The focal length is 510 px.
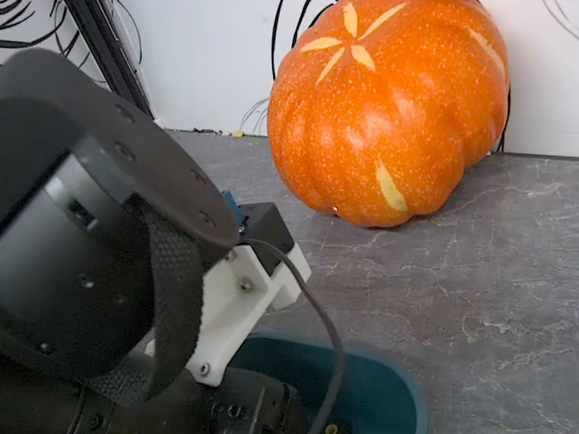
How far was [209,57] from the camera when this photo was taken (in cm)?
77.6

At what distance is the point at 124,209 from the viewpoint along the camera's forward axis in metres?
0.138

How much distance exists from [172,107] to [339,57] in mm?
475

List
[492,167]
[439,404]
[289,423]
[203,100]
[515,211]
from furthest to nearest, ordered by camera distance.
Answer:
[203,100], [492,167], [515,211], [439,404], [289,423]

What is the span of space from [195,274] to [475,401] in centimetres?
24.3

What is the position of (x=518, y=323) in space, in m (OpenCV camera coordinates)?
(0.172, 0.074, 0.353)

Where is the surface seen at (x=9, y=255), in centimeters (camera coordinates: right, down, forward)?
(-7.0, 1.1, 14.3)

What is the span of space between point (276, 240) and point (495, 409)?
179 millimetres

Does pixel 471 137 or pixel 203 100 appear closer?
pixel 471 137

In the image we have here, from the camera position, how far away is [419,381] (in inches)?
13.44

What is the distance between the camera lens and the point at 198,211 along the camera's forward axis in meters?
0.154

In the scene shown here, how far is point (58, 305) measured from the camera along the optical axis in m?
0.144

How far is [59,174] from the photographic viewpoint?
140 millimetres

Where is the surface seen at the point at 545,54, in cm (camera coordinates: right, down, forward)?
(25.7, -15.0, 50.3)

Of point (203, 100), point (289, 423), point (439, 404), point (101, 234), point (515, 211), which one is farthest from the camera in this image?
point (203, 100)

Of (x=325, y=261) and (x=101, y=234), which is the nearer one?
(x=101, y=234)

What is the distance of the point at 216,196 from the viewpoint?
0.566 feet

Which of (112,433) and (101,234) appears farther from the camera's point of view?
(112,433)

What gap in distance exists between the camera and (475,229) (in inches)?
17.73

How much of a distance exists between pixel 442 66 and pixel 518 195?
0.149 metres

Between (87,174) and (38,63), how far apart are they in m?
0.026

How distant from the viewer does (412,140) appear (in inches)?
16.00

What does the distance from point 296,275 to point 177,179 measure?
12.1 centimetres
